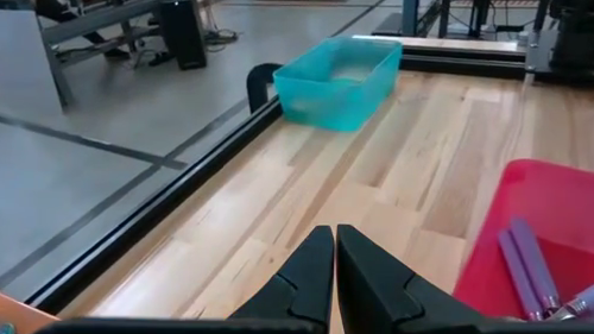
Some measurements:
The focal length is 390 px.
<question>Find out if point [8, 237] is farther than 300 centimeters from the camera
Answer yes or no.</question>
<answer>no</answer>
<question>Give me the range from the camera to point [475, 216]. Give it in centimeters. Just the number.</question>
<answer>34.8</answer>
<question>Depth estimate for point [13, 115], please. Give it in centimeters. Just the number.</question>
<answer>313.0</answer>
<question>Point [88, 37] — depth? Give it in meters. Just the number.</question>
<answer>3.821</answer>
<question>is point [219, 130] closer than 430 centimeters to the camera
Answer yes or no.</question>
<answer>yes</answer>
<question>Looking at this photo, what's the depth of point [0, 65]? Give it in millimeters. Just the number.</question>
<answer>3081</answer>
